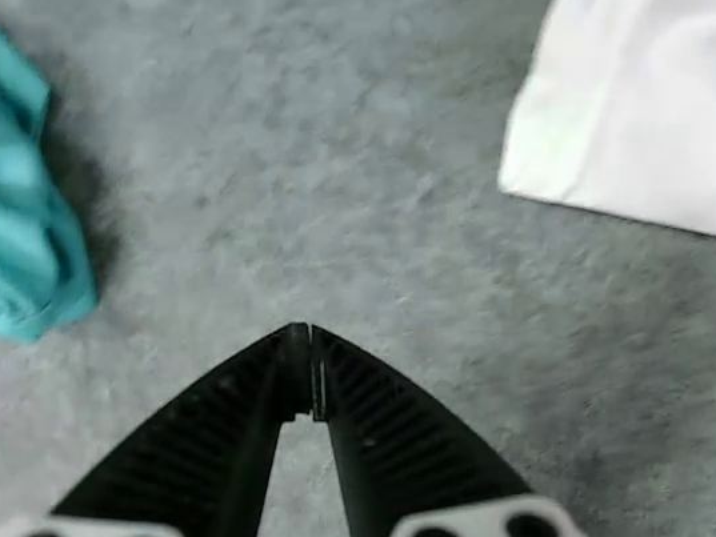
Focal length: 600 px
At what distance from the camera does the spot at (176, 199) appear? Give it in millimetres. 212
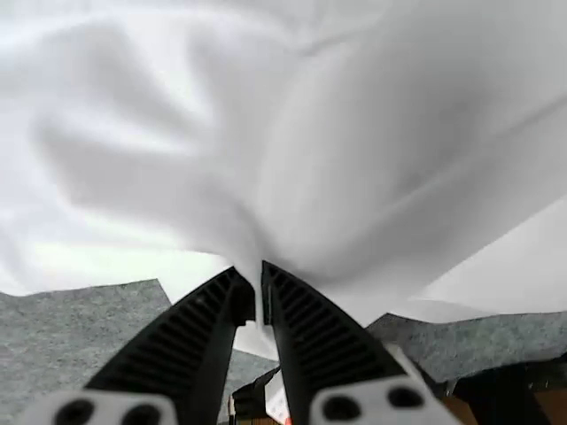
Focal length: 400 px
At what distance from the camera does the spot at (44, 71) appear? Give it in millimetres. 136
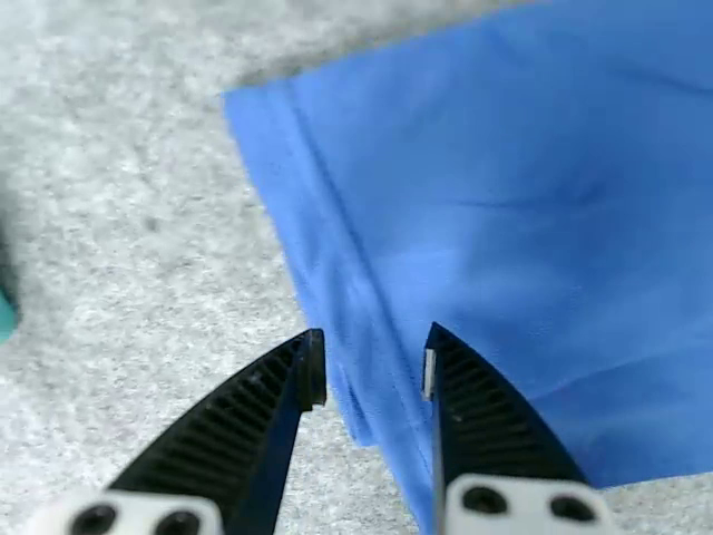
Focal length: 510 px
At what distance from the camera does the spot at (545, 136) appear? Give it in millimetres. 130
